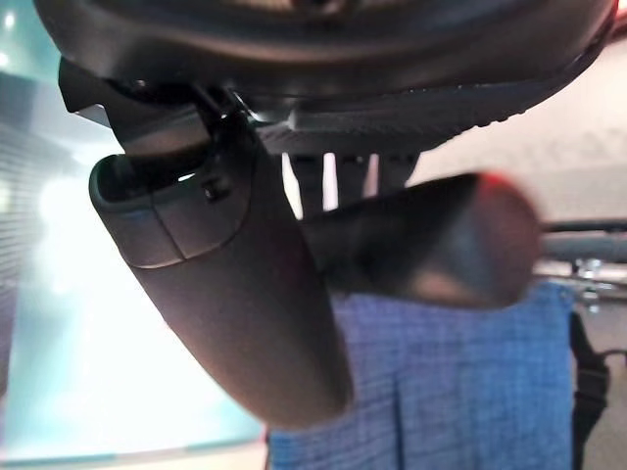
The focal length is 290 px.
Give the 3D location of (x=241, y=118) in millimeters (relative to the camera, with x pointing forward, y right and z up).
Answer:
(63, -15, 27)

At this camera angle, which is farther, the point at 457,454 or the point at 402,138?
the point at 457,454

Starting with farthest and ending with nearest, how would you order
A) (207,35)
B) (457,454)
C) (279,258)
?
(457,454) → (279,258) → (207,35)

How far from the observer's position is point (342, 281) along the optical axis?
0.083 meters

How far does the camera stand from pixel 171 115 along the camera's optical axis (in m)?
0.054

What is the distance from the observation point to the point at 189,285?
63 millimetres

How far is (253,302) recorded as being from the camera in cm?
6.6

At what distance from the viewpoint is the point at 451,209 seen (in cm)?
6.2

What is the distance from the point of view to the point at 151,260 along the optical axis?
0.197ft

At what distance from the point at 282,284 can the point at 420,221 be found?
34 millimetres

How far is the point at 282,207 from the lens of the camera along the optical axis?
68 mm

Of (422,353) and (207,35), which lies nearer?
(207,35)

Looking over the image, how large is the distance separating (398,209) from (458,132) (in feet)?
0.079

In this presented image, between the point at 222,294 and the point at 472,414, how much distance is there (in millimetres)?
317

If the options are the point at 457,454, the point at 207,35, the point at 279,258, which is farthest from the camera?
the point at 457,454

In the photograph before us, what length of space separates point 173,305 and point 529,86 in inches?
3.23

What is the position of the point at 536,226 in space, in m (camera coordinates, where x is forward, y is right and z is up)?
(0.060, 0.045, 0.004)

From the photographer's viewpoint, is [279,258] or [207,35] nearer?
[207,35]

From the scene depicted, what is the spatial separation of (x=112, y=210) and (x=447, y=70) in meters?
0.063

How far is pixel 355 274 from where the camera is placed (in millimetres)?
78

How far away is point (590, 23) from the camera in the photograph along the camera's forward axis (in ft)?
0.149

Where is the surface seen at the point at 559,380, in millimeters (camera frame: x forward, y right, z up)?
(366, 306, -169)
